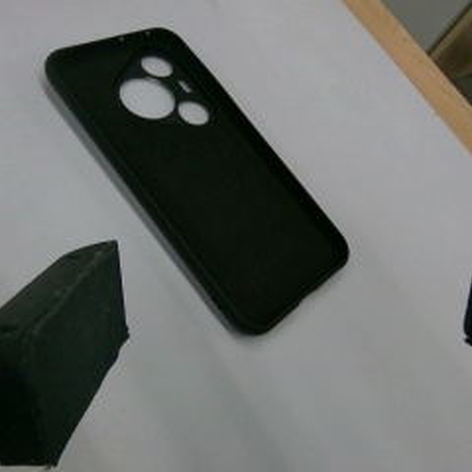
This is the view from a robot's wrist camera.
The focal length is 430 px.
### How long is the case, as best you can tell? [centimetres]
17.0

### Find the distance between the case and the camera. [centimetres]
21.8

